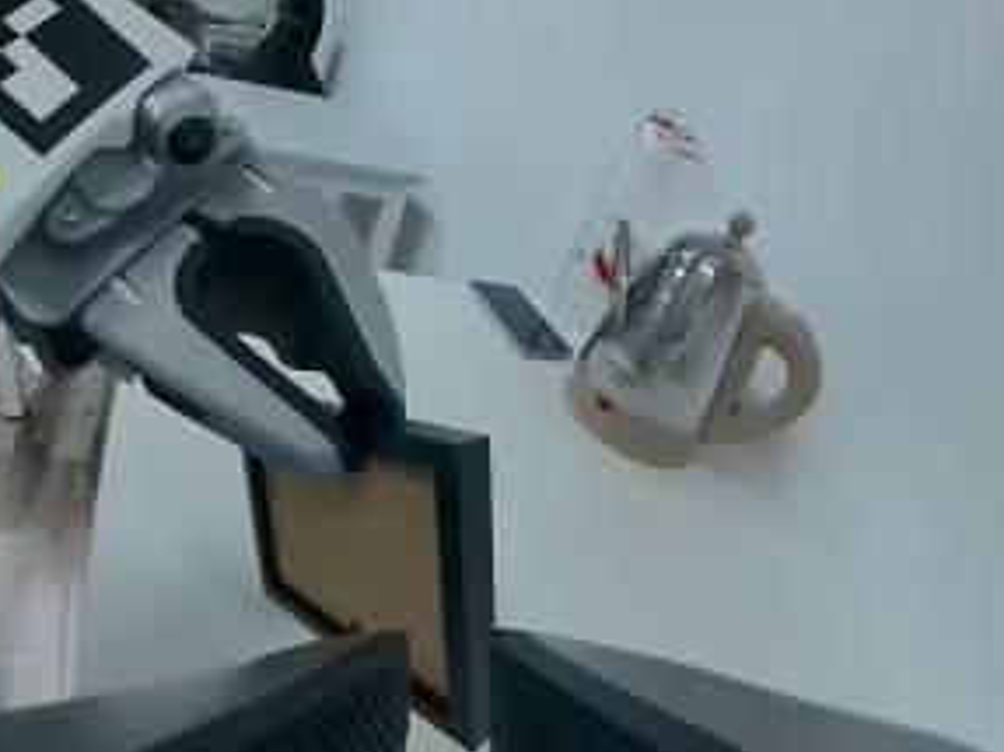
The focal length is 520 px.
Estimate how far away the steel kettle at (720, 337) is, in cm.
48.6
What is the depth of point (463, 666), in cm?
15.7
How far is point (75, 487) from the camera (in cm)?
108.1
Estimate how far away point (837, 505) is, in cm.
45.3
